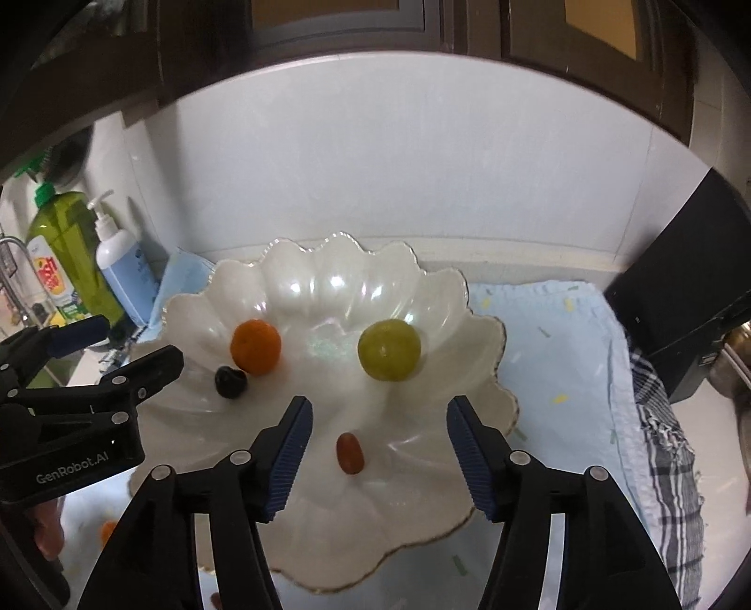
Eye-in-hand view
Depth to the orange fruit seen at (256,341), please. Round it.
22 cm
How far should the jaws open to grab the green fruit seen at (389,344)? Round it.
5 cm
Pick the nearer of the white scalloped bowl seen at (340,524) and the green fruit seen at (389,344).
the white scalloped bowl
